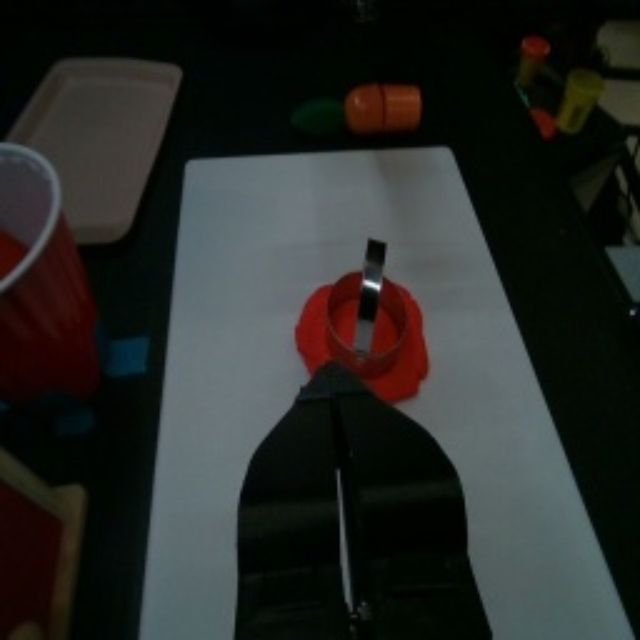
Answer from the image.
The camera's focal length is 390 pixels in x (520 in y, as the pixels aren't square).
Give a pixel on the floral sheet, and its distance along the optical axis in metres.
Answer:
There isn't a floral sheet in this view.
